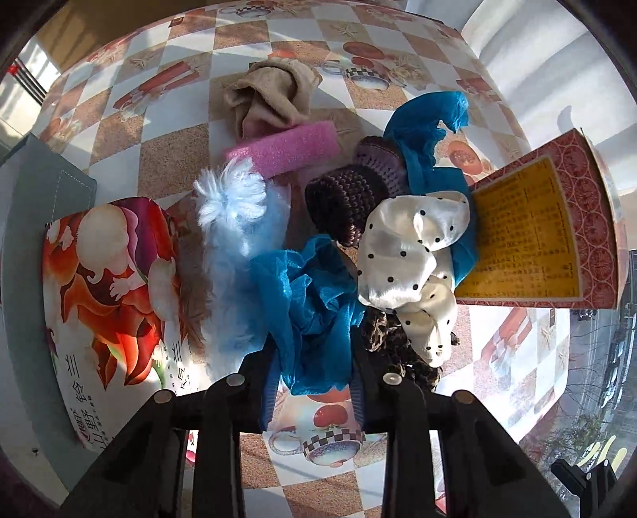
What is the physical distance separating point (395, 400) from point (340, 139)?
188mm

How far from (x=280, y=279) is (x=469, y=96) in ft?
1.15

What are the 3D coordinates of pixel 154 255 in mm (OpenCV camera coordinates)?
(-84, -9, 110)

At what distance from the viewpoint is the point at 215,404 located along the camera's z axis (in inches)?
2.50

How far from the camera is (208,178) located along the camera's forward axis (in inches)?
3.96

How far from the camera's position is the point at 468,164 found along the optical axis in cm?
20.0

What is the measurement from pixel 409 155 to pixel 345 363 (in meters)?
0.14

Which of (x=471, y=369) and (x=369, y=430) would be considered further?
(x=471, y=369)

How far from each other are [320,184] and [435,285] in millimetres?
82

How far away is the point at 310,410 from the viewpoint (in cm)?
16.0

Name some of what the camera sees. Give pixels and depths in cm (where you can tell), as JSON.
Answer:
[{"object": "leopard scrunchie", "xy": [390, 342], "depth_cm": 14.9}, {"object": "printed tissue pack", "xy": [111, 287], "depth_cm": 8.7}, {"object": "beige cloth", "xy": [270, 95], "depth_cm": 12.3}, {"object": "grey bin", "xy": [23, 207]}, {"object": "white dotted scrunchie", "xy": [405, 254], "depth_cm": 9.2}, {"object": "blue mesh cloth", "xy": [310, 302]}]

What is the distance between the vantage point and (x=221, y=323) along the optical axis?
0.370 feet

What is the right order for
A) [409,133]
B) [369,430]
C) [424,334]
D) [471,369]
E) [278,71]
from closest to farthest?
[369,430], [424,334], [278,71], [409,133], [471,369]

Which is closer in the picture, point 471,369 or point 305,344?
point 305,344

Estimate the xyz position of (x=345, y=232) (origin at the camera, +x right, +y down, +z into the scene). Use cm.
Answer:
(1.8, -2.1, 13.1)

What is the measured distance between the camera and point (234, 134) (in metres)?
0.17

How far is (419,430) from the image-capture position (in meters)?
0.05

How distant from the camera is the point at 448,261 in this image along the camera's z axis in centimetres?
11.9
